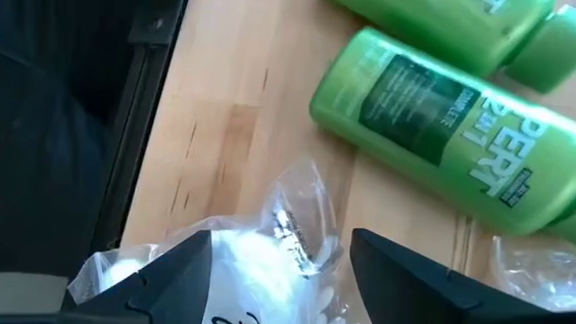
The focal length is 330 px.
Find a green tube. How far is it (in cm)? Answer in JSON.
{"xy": [479, 143], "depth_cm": 9.3}
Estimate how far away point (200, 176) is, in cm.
14.3
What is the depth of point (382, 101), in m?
0.10
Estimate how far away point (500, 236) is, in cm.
10.6
